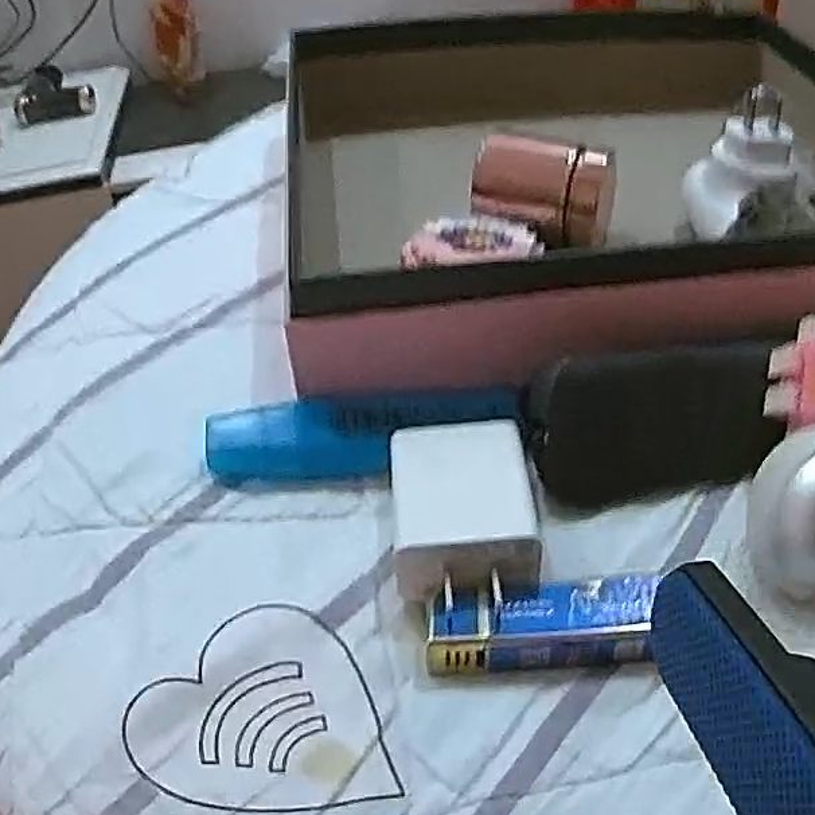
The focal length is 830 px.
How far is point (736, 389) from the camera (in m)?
0.230
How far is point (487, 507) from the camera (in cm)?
21.3
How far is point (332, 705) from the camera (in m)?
0.195
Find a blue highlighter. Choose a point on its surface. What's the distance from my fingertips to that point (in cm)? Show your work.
Where the fingertips would meet: at (300, 547), depth ≈ 13.1 cm
Blue highlighter: at (309, 439), depth ≈ 25.5 cm
Forward = object depth - fingertip depth = 25.5 - 13.1 = 12.4 cm
Right of the fingertips ≈ 0.3 cm
Down from the fingertips ≈ -0.2 cm
Straight-line distance = sqrt(forward^2 + right^2 + down^2) = sqrt(12.4^2 + 0.3^2 + (-0.2)^2) = 12.4 cm
